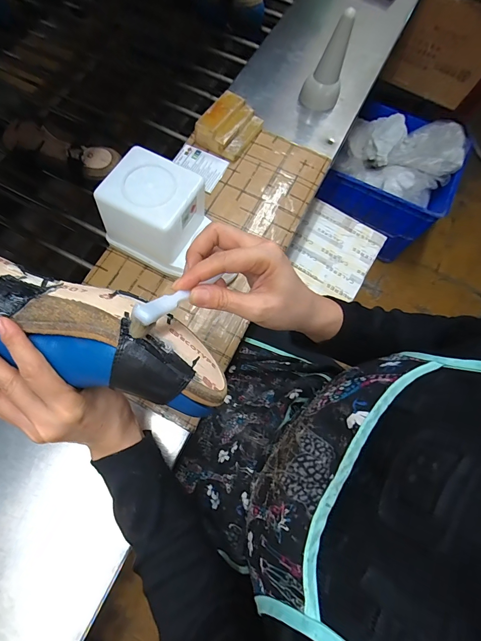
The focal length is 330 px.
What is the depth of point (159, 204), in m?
0.39
